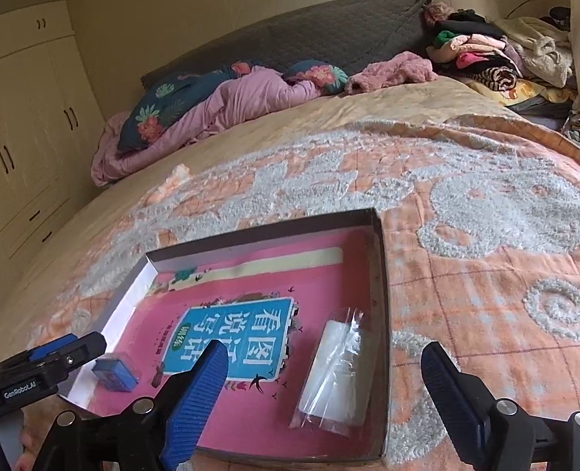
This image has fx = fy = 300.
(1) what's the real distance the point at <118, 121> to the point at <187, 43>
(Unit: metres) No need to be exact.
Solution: 0.93 m.
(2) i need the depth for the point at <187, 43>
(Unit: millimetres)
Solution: 1907 mm.
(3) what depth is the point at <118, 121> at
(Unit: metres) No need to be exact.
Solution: 1.51 m.
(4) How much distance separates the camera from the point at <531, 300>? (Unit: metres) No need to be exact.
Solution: 0.17 m.
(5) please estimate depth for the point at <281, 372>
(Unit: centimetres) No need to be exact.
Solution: 20 cm.
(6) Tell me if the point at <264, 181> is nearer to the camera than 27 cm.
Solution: No.
